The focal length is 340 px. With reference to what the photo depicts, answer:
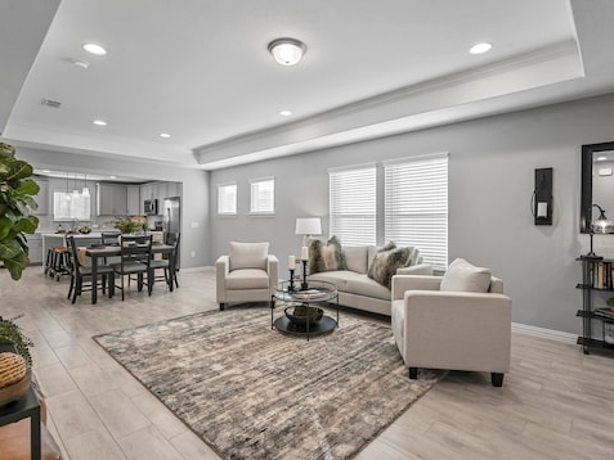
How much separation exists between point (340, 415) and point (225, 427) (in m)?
0.72

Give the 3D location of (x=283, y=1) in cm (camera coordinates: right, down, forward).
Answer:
(-16, -159, 234)

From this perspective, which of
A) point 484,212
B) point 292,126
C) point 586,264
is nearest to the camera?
point 586,264

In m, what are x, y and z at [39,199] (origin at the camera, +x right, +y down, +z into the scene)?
(-7.07, -0.81, 8.95)

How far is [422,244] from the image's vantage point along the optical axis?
15.6 feet

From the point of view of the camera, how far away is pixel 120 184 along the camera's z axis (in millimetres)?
10354

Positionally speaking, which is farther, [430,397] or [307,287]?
[307,287]

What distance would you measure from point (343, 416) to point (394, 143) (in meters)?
3.85

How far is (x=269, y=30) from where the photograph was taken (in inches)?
106

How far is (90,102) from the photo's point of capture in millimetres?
4318

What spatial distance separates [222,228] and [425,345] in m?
6.43

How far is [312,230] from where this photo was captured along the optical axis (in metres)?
5.59

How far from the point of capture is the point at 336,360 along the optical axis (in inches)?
120

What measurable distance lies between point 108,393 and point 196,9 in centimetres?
286

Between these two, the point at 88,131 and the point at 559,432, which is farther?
the point at 88,131

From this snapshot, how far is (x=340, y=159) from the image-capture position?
18.6ft

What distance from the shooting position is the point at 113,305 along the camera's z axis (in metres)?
4.98

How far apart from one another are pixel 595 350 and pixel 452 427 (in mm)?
2243

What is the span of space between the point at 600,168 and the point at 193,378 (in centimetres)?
428

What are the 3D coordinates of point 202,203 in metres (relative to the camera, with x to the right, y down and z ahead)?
(-2.60, -0.67, 8.44)

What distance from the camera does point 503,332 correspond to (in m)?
2.57

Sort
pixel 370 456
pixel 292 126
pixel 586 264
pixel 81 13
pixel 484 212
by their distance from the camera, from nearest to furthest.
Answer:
pixel 370 456, pixel 81 13, pixel 586 264, pixel 484 212, pixel 292 126
